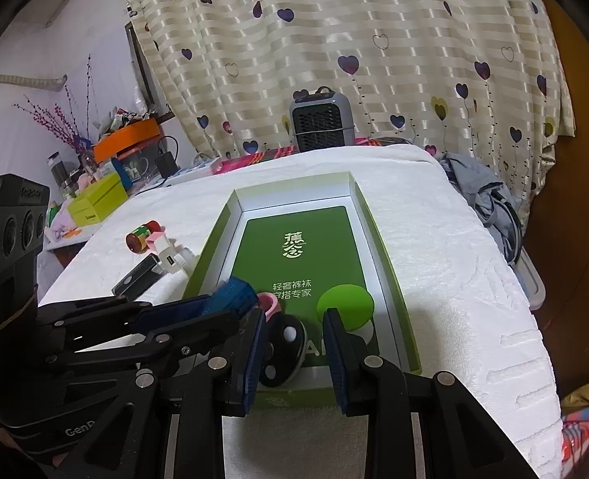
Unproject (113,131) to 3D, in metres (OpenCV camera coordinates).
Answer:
(-0.686, -0.427, 0.669)

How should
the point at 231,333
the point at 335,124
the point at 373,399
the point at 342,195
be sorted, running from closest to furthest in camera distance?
the point at 373,399
the point at 231,333
the point at 342,195
the point at 335,124

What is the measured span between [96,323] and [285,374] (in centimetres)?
11.2

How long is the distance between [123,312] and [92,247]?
0.44 m

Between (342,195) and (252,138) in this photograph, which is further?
(252,138)

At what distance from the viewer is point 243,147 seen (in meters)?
0.73

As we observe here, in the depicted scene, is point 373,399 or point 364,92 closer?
point 373,399

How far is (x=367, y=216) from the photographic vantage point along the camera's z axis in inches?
8.15

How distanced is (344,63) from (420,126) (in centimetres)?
29.6

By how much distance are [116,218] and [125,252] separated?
238 mm

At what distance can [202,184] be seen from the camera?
1.488 feet

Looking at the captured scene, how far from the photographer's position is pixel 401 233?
219 millimetres

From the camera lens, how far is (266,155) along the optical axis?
58.4 centimetres

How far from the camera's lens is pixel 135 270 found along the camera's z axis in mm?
238

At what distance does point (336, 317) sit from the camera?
0.350ft

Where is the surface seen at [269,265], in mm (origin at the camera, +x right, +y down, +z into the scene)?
(-23, 23, 220)

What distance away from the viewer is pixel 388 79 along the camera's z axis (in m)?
0.56

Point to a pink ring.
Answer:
(268, 304)
